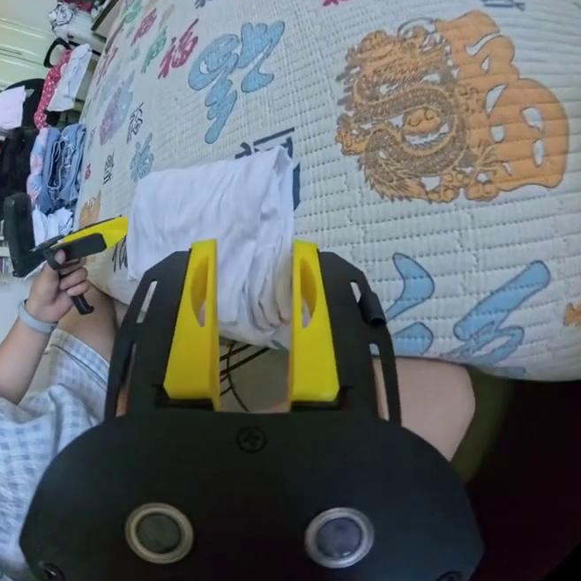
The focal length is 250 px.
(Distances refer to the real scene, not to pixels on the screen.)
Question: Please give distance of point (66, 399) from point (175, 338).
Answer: About 32.4 cm.

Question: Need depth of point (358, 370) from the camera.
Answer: About 7.1 cm.

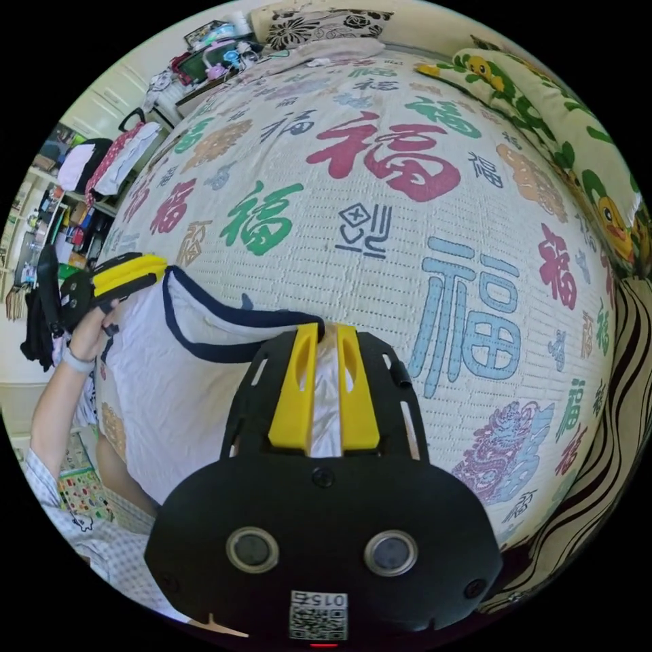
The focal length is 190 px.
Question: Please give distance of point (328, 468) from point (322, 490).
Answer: About 0.7 cm.

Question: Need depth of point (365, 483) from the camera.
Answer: About 4.3 cm.

